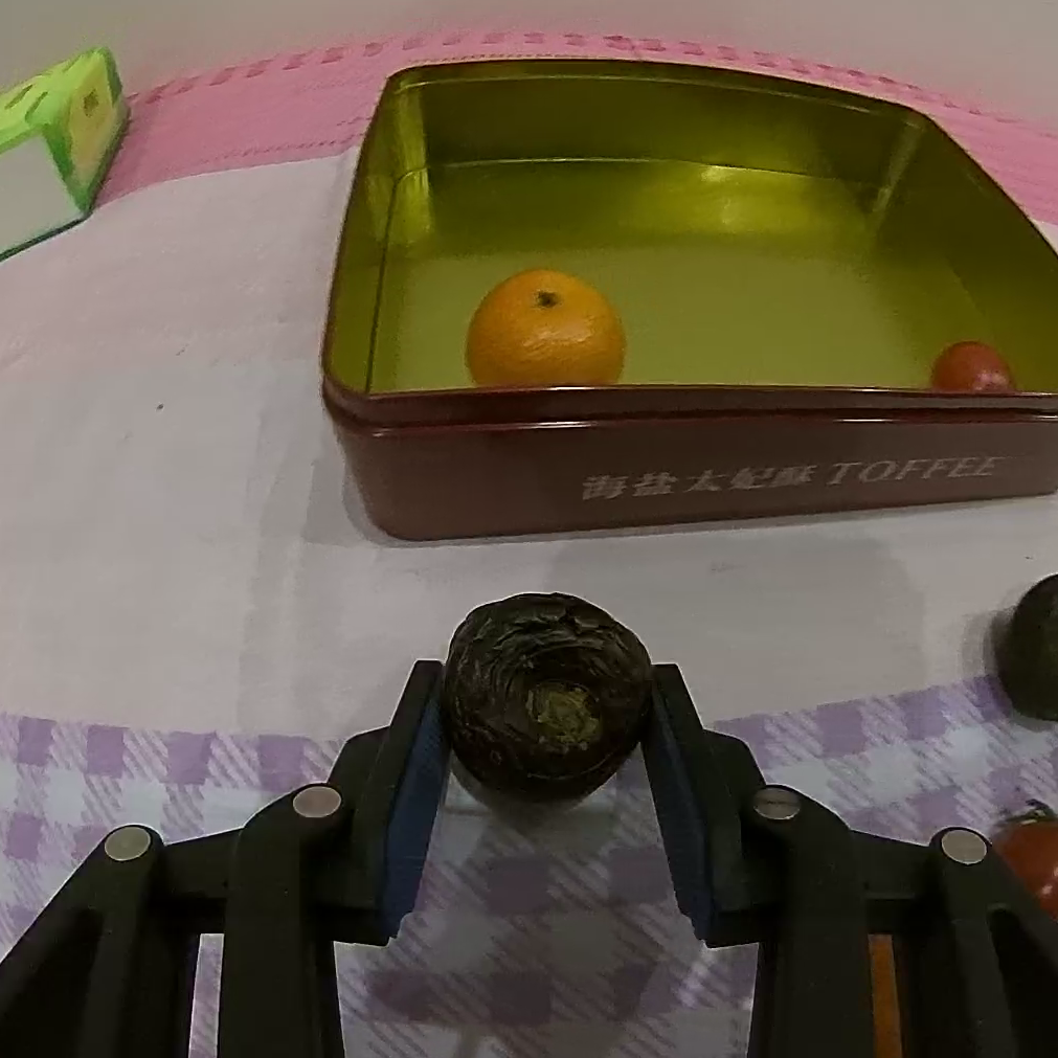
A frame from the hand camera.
Q: Rotate this image 180 degrees: would the dark wrinkled fruit @ 542,680 then appear lower than the tomato @ 972,368?
A: no
Q: Suppose the tomato @ 972,368 stays put and the dark wrinkled fruit @ 542,680 is blown toward it. Would the dark wrinkled fruit @ 542,680 drift to the right in the photo?
A: yes
Q: In the camera image, the tomato @ 972,368 is absent from which side of the dark wrinkled fruit @ 542,680: left or right?
A: left
Q: When the green tissue box @ 77,128 is dragged toward the photo's centre, which side of it trails, right or left?
A: left
Q: If the photo is rotated 90 degrees clockwise, which ends up farther right: the tomato @ 972,368 or the dark wrinkled fruit @ 542,680?
A: the tomato
